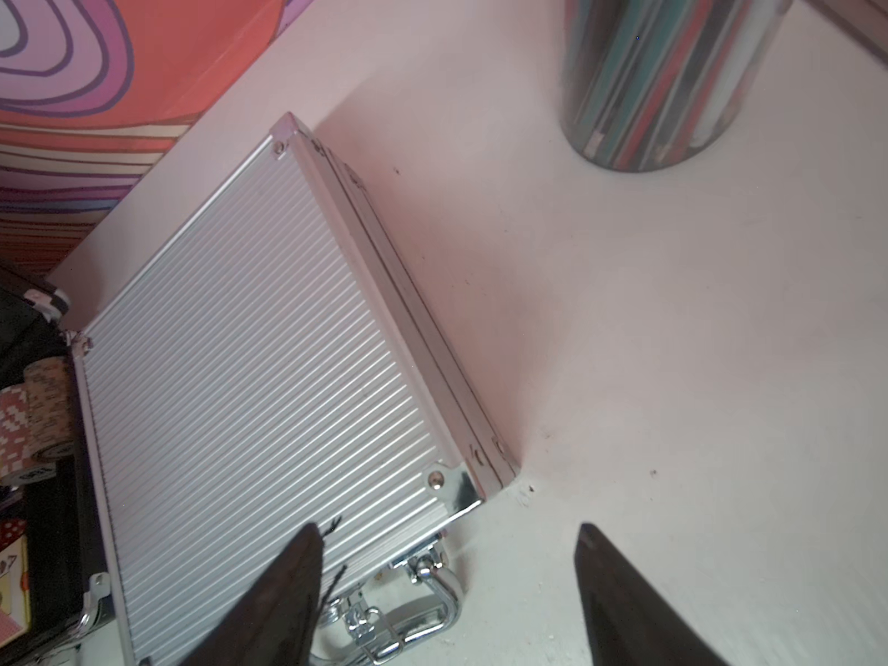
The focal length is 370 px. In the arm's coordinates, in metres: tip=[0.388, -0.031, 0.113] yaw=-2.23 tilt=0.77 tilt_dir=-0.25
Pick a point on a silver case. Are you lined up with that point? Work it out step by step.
Silver case: pixel (277, 400)
Going straight down, the gripper lands at: (525, 485)
Offset right in the image ≈ -0.109 m
Offset up in the image ≈ 0.038 m
Image right, in the arm's axes = (cos(yaw), sin(yaw)) = (cos(-2.23), sin(-2.23)) = (-0.612, -0.790)
Image up, in the arm's axes = (-sin(yaw), cos(yaw)) = (0.790, -0.612)
Move = offset right × image right + offset up × image up = -0.109 × (-0.612, -0.790) + 0.038 × (0.790, -0.612) = (0.097, 0.063) m
Goal = tip + move = (0.388, -0.031) + (0.097, 0.063) = (0.485, 0.032) m
Distance to move = √(0.097² + 0.063²) = 0.116 m
Lined up (within 0.02 m)? 0.116 ≥ 0.02, so no
